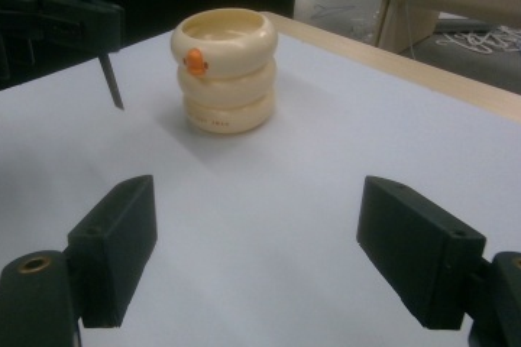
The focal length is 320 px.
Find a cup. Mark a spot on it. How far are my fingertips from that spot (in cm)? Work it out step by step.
Where the fingertips would meet: pixel (252, 191), depth ≈ 11.2 cm
Cup: pixel (226, 65), depth ≈ 27.3 cm
Ahead = object depth − fingertip depth = 27.3 − 11.2 = 16.1 cm
Right of the fingertips ≈ -1.0 cm
Down from the fingertips ≈ -10.0 cm
Straight-line distance = √(ahead² + right² + down²) = √(16.1² + (-1.0)² + (-10.0)²) = 19.0 cm
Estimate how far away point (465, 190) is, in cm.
26.2
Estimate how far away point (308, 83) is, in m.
0.40
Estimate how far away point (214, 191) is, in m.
0.28
